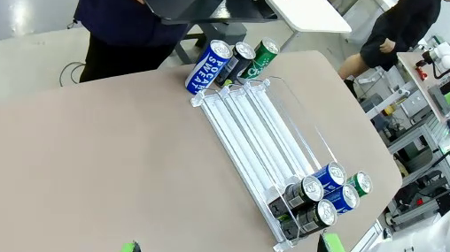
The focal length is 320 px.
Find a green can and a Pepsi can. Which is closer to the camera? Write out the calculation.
Green can: at (266, 51), depth: about 72.2 cm
Pepsi can: at (331, 175), depth: about 59.6 cm
Depths: 59.6 < 72.2
Closer to the camera: Pepsi can
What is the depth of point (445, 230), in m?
0.75
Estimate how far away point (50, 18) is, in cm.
174.1
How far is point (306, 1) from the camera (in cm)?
138.2
